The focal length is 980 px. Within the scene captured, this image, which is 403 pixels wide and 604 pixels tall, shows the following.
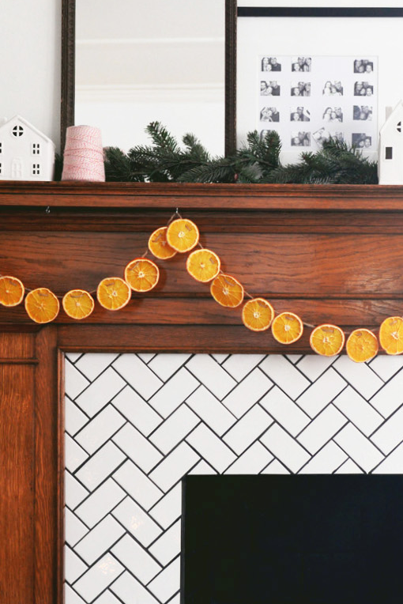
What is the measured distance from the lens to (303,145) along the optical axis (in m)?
2.22

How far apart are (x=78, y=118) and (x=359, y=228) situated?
2.25 ft

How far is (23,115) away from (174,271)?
1.69 feet

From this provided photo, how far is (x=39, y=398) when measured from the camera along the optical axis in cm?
217

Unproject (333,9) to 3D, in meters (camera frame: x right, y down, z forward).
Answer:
(0.30, -0.65, 2.21)

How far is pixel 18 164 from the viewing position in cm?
212

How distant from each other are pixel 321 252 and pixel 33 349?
2.15ft

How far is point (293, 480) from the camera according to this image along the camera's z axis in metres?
2.25

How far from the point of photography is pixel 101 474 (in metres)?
2.17

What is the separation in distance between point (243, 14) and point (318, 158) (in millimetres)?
391

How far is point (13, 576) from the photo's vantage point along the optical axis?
2.14 m

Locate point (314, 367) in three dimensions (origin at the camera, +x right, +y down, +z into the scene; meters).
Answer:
(0.25, 0.14, 2.14)

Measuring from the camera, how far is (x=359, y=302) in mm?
2089

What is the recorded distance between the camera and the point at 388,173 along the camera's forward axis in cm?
203

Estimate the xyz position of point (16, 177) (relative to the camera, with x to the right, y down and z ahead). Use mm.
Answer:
(-382, -257, 2122)

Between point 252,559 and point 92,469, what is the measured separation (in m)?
0.53

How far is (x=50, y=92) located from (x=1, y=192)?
0.33m

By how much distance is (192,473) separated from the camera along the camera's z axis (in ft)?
7.07
